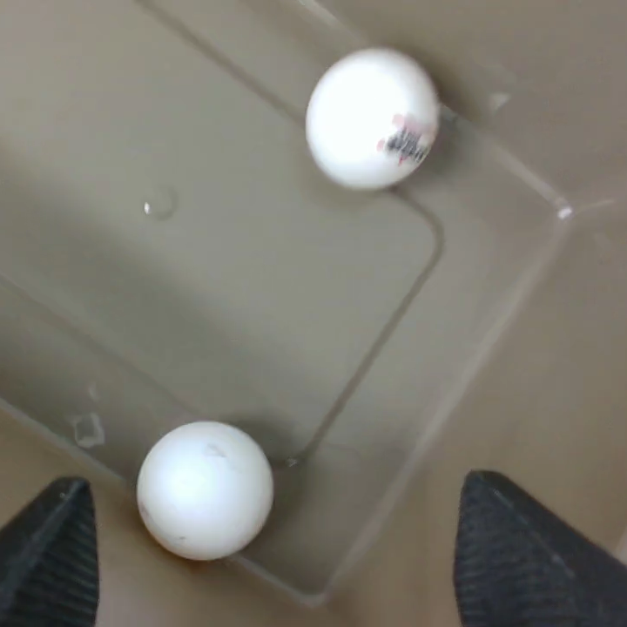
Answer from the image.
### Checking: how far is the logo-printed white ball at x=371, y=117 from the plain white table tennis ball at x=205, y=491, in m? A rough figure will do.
0.12 m.

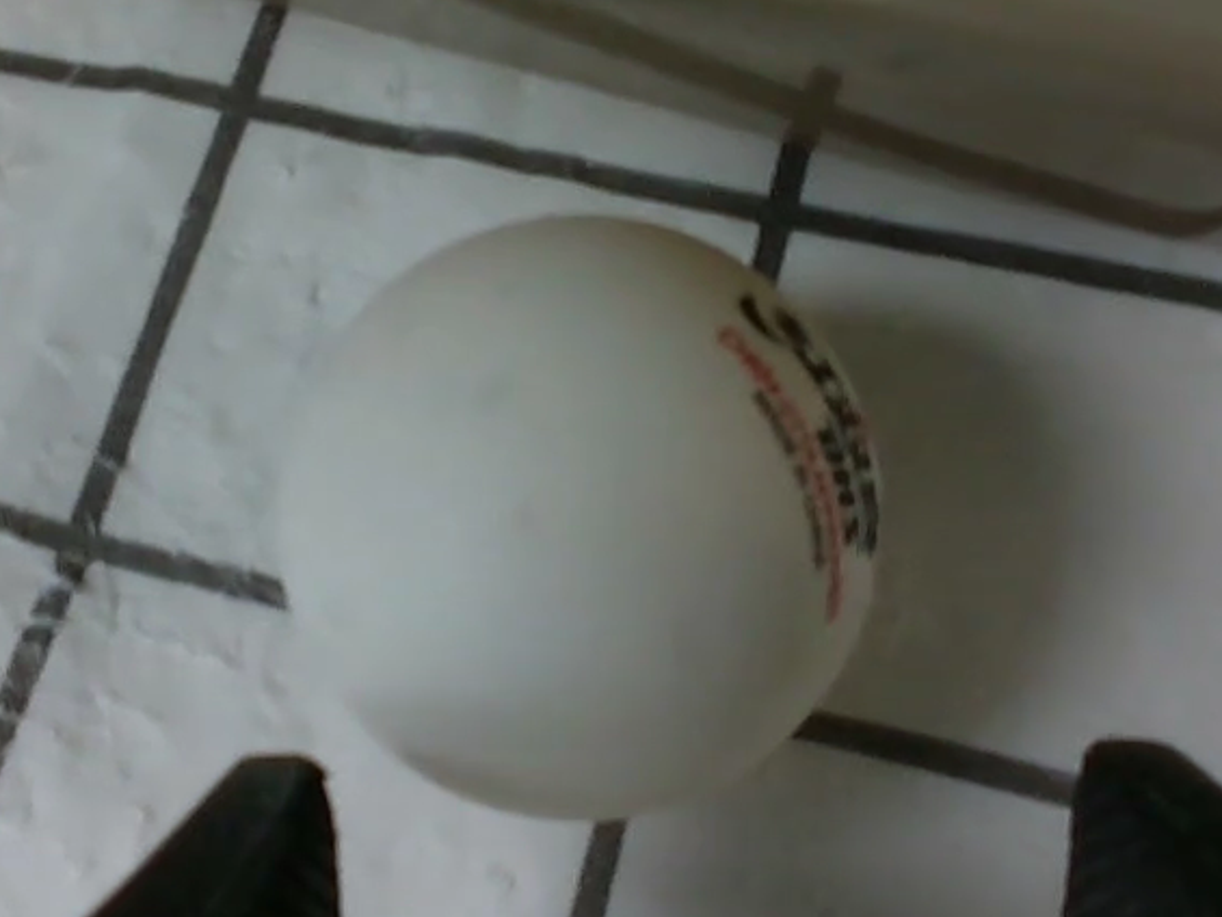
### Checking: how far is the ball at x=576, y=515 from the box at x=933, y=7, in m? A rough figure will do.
0.06 m.

